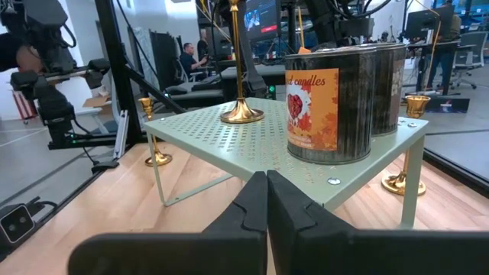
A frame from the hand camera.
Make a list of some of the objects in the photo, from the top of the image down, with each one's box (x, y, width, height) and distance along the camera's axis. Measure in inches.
computer monitor: [405, 5, 49, 34]; 142.8 in
office chair: [451, 31, 37, 58]; 163.5 in
gold candlestick: [381, 95, 49, 101]; 15.0 in
cardboard box: [425, 96, 45, 17]; 141.7 in
gold candlestick: [139, 98, 34, 69]; 24.4 in
green perforated metal stand: [144, 98, 284, 129]; 9.9 in

